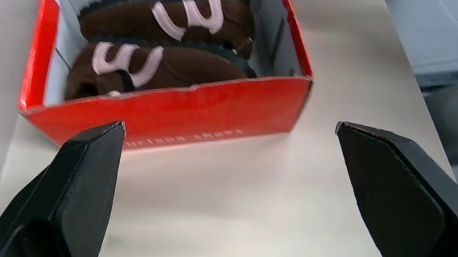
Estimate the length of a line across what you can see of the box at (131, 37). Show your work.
Real size ≈ 18.3 cm
Edges: (31, 48), (297, 20)
Size in pixels = √((297 − 31)² + (48 − 20)²) = 267 px
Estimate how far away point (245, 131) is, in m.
0.25
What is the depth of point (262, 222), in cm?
22.5
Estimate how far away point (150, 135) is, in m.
0.24
